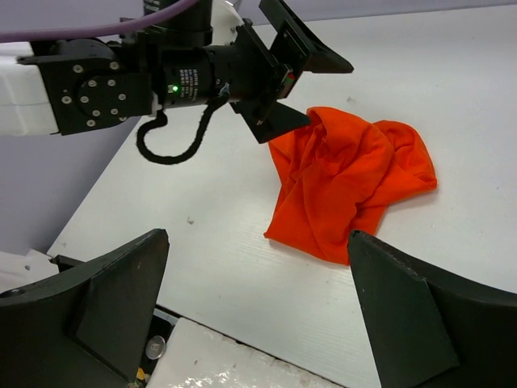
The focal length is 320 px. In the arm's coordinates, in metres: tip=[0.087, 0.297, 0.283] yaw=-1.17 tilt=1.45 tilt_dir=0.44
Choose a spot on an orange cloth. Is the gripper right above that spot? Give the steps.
Orange cloth: pixel (345, 166)
Going straight down, the gripper lands at: (335, 337)
Offset right in the image ≈ 0.047 m
Offset up in the image ≈ 0.221 m
Image right, in the arm's axes = (cos(yaw), sin(yaw)) = (cos(-1.17), sin(-1.17)) = (0.390, -0.921)
Image up, in the arm's axes = (-sin(yaw), cos(yaw)) = (0.921, 0.390)
Move = offset right · image right + offset up · image up = 0.047 · (0.390, -0.921) + 0.221 · (0.921, 0.390) = (0.222, 0.043) m
Target = tip + move = (0.087, 0.297) + (0.222, 0.043) = (0.309, 0.340) m
Length of the move = √(0.222² + 0.043²) = 0.226 m
Lined up (within 0.02 m)? 0.226 ≥ 0.02, so no
